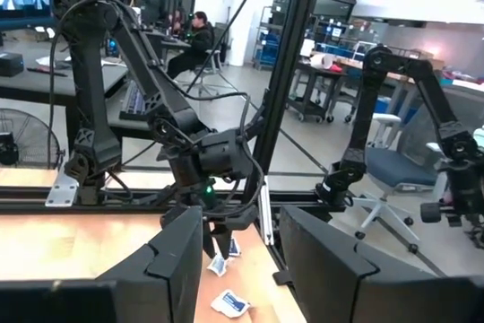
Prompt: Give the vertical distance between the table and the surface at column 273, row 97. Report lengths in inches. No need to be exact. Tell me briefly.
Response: It's 11 in up.

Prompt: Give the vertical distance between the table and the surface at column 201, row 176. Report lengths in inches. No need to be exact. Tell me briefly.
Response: It's 7 in up.

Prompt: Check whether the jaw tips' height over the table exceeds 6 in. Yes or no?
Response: Yes

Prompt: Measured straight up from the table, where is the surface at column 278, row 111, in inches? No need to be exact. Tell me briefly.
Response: It's 10 in up.

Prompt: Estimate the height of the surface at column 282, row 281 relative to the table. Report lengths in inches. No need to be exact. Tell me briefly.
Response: It's 0 in up.

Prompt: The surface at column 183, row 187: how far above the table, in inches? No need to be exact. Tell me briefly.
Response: It's 6 in up.

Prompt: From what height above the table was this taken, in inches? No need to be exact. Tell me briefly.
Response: It's 17 in up.

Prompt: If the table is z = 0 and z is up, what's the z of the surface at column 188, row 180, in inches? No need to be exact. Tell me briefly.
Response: It's 6 in up.

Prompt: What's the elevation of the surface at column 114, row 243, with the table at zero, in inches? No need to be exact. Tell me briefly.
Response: It's 0 in up.

